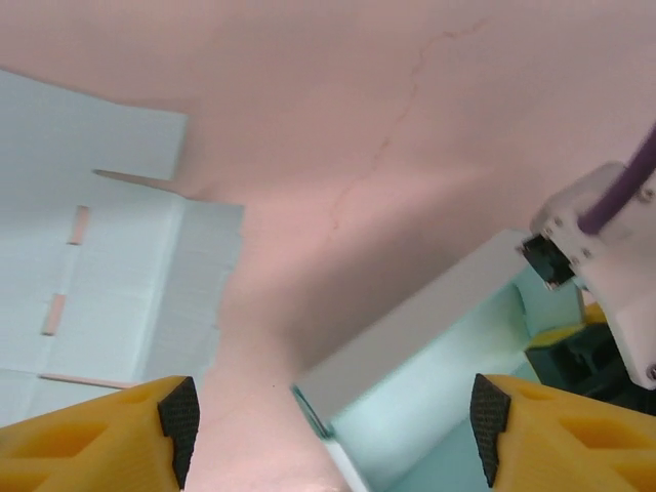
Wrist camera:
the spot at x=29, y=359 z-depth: 189 millimetres
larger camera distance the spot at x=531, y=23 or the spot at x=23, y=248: The spot at x=531, y=23
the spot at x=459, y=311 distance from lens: 182 millimetres
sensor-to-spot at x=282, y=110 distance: 238 millimetres
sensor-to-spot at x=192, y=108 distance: 223 millimetres
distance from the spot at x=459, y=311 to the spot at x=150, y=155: 176 millimetres
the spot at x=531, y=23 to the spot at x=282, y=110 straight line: 209 millimetres
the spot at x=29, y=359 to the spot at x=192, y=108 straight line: 150 millimetres
